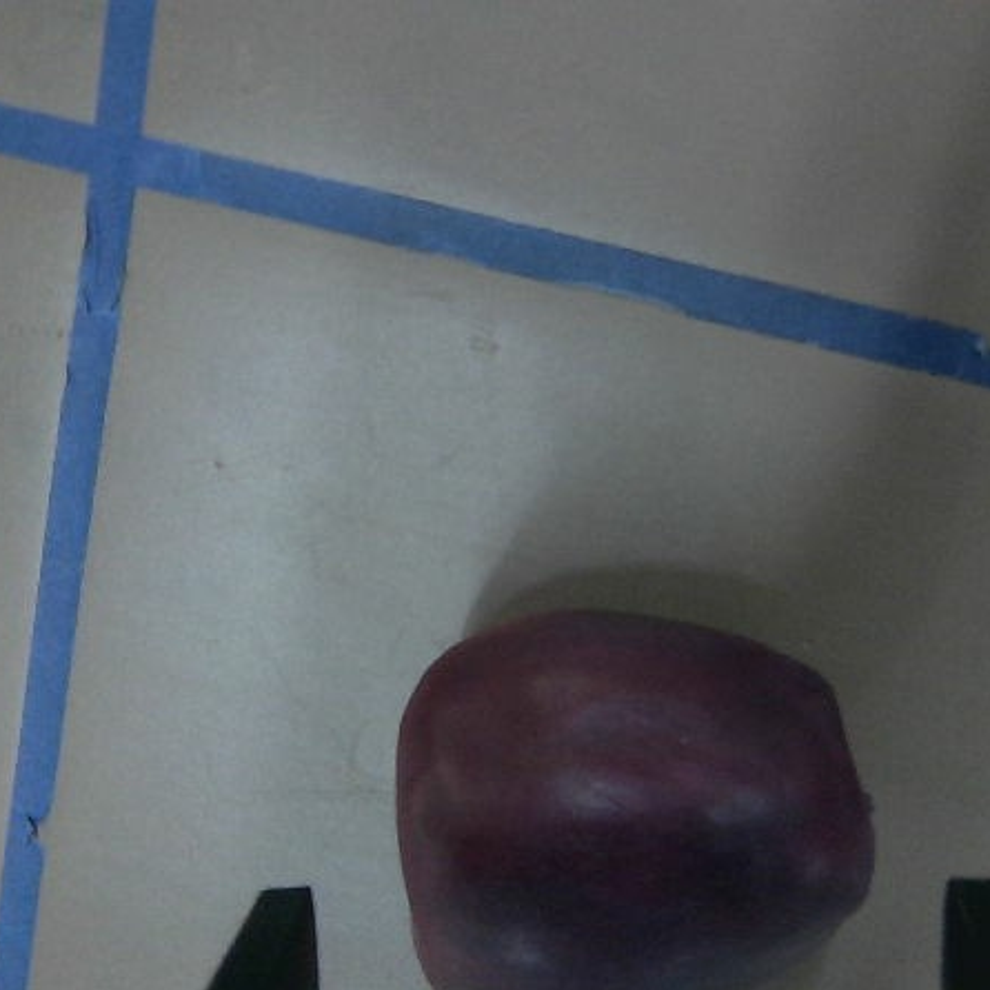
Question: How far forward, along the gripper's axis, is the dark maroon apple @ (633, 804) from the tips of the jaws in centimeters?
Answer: 1 cm

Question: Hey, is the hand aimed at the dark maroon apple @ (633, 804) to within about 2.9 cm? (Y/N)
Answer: Y

